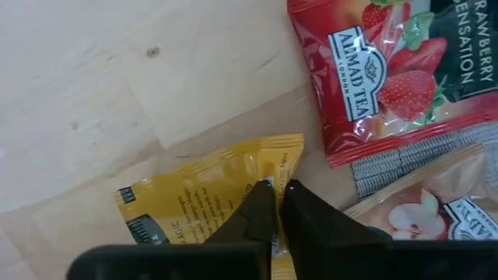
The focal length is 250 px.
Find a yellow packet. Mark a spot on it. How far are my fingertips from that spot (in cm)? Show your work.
Where the fingertips would meet: pixel (274, 186), depth ≈ 11.0 cm
Yellow packet: pixel (204, 201), depth ≈ 10.2 cm
Forward = object depth - fingertip depth = 10.2 - 11.0 = -0.8 cm
Right of the fingertips ≈ -2.9 cm
Down from the fingertips ≈ 0.5 cm
Distance = sqrt(forward^2 + right^2 + down^2) = sqrt((-0.8)^2 + (-2.9)^2 + 0.5^2) = 3.0 cm
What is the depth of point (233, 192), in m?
0.101
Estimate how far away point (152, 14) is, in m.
0.095
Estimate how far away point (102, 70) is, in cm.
9.9
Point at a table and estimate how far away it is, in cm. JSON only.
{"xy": [93, 85], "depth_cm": 10.0}
